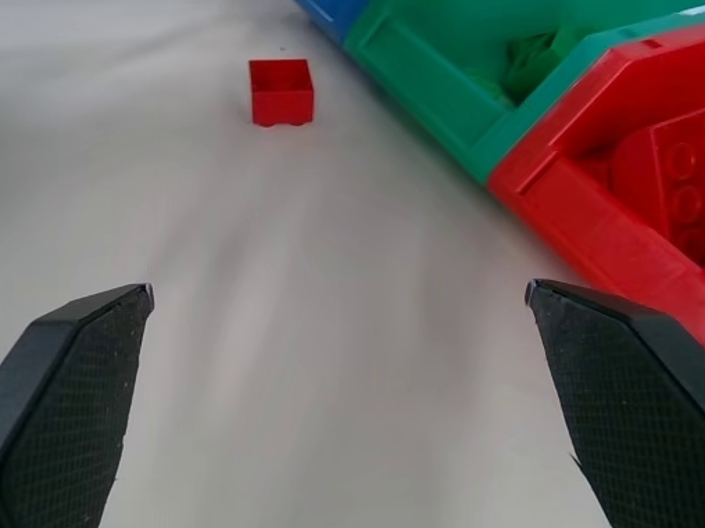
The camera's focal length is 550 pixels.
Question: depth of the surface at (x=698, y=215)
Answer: 206 millimetres

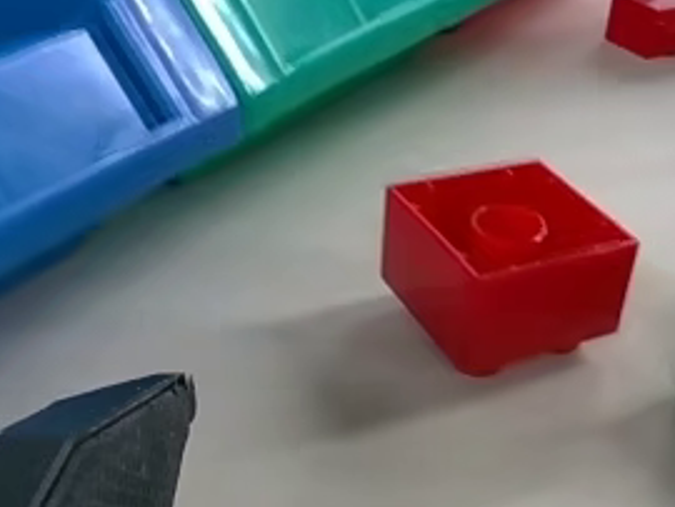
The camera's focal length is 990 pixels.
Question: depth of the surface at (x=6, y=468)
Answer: 76 millimetres

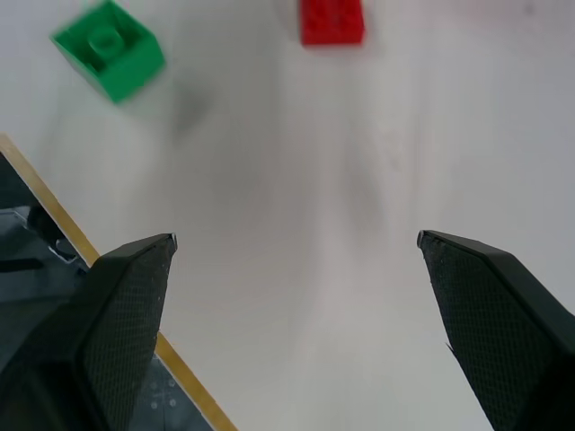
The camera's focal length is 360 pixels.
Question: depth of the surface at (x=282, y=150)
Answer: 178 millimetres

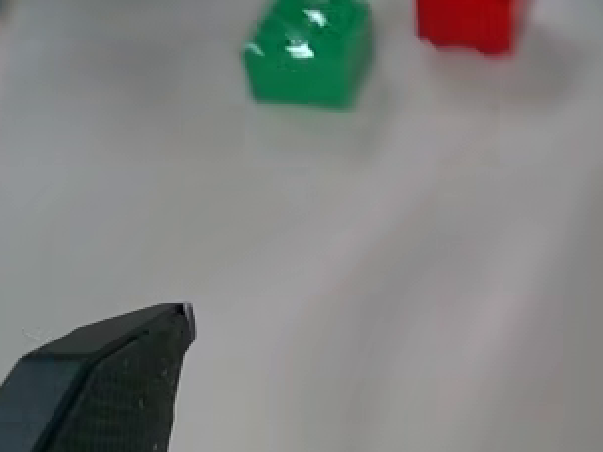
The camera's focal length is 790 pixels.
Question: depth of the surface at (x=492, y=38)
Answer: 247 millimetres

